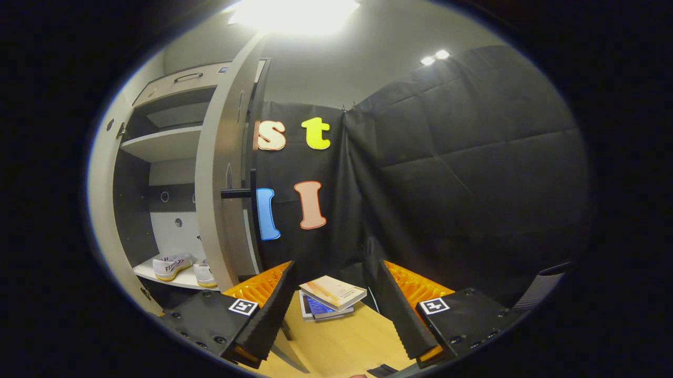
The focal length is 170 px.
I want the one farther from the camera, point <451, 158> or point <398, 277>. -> point <451, 158>
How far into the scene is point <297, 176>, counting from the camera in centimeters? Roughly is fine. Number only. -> 108
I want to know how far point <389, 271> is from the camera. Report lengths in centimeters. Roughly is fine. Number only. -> 12
